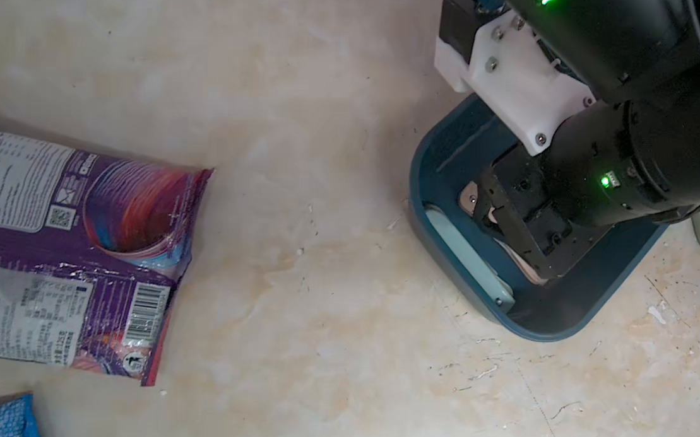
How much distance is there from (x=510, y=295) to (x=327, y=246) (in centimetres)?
14.4

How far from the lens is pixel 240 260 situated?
1.039 feet

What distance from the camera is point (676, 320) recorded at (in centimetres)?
32.7

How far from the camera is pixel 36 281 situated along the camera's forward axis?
28.0 cm

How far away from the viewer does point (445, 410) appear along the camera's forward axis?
299 millimetres

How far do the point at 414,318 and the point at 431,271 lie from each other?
0.120 feet

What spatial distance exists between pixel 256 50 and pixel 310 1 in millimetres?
59

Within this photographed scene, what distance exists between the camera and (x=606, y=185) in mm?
175

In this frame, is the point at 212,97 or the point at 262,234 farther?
the point at 212,97

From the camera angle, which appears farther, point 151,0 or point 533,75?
point 151,0

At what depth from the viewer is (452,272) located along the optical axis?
0.282 meters

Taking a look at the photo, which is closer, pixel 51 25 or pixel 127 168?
pixel 127 168

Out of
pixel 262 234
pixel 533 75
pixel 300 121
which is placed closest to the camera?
pixel 533 75

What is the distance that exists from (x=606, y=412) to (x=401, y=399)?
0.572 feet

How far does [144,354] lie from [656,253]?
407 millimetres

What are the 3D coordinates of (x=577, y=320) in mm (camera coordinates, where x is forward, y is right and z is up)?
(254, 150, -63)

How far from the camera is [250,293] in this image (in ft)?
1.023

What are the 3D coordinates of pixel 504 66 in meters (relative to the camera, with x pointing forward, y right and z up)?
(0.218, 0.081, 0.074)

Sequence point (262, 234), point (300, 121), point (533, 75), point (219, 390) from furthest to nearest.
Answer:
point (300, 121)
point (262, 234)
point (219, 390)
point (533, 75)

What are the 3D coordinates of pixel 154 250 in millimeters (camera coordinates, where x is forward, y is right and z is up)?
(293, -118, -21)

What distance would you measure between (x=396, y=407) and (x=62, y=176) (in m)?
0.251

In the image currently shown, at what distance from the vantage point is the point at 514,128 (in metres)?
0.220

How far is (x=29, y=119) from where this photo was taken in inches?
13.08
